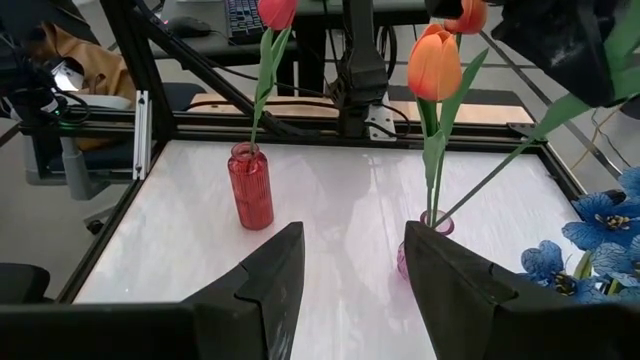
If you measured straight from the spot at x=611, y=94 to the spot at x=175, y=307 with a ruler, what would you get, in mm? approx. 256 mm
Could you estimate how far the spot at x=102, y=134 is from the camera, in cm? approx. 62.3 cm
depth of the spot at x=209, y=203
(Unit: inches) approx. 20.4 in
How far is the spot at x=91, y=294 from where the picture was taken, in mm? approx. 403 mm
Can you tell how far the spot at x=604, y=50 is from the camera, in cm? approx. 19.1 cm
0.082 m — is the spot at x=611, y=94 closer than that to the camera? no
